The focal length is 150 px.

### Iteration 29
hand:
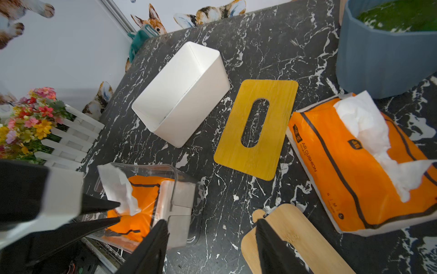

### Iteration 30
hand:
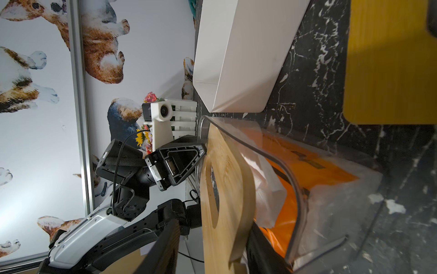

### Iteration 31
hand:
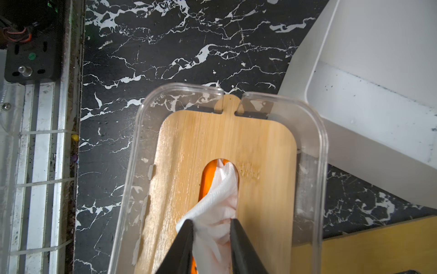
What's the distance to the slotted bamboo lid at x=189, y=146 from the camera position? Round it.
Around 12 cm.
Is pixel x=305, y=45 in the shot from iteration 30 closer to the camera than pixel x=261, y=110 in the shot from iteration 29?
Yep.
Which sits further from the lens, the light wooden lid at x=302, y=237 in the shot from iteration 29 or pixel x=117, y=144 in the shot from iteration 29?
Pixel x=117, y=144 in the shot from iteration 29.
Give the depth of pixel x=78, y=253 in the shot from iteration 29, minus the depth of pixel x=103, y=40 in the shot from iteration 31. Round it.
15 cm.
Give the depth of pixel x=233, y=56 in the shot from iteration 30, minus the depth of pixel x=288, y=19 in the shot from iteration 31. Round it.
-4 cm.
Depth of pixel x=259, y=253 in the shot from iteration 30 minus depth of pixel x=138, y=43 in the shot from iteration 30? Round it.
Around -54 cm.
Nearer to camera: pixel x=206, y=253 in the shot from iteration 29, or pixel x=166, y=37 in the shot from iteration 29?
Pixel x=206, y=253 in the shot from iteration 29.
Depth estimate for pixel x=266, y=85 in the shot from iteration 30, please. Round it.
Around 23 cm.
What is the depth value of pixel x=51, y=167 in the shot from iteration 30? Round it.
Around 58 cm.
